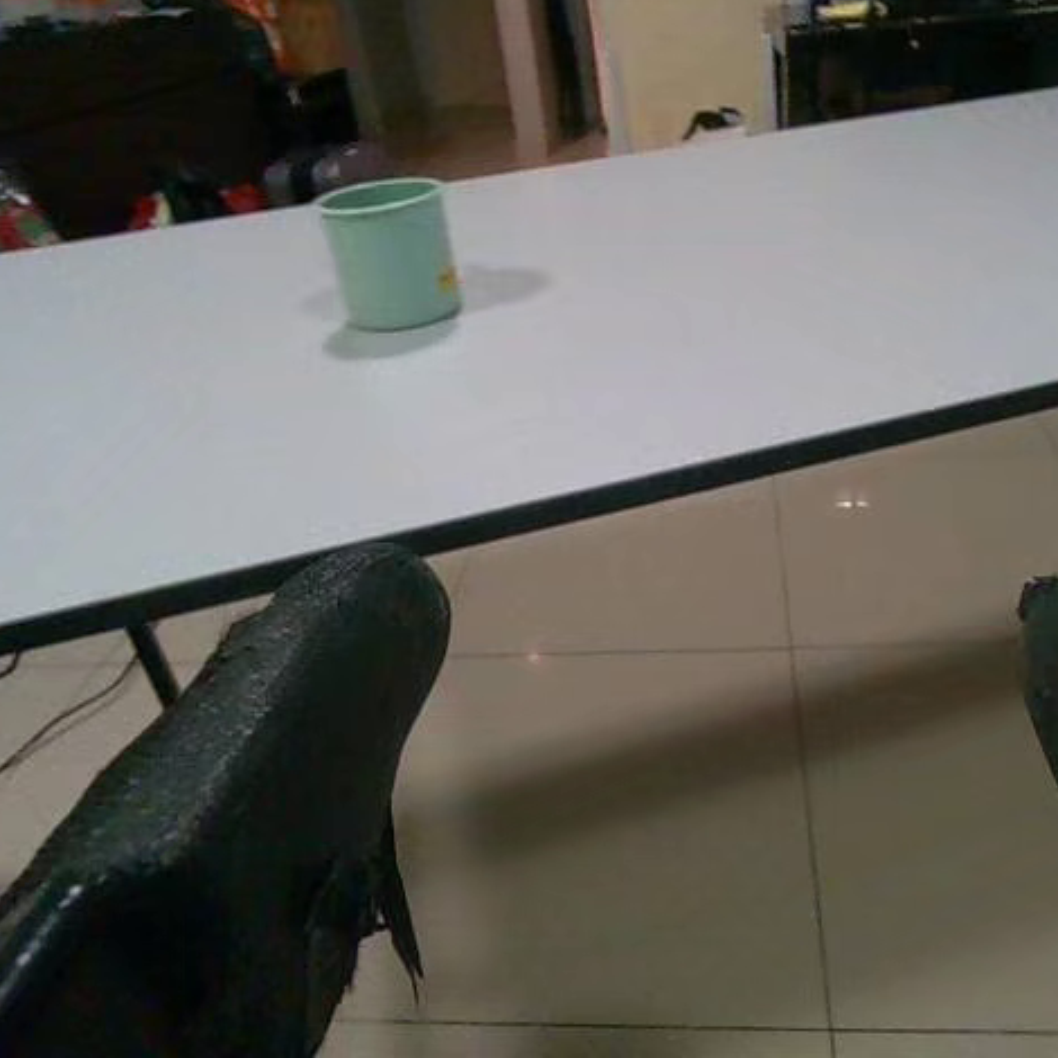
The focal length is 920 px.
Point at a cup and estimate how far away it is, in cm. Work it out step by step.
Pixel: (392, 250)
Edges: (336, 264), (451, 244)
Apparent size = sqrt((451 - 336)^2 + (264 - 244)^2) = 117 px
Physical size: about 6.4 cm
Distance = focal length * physical size / apparent size = 920 * 6.4 / 117 = 50.3 cm
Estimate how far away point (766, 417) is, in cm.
39.0
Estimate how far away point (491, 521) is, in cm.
34.9
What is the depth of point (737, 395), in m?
0.41
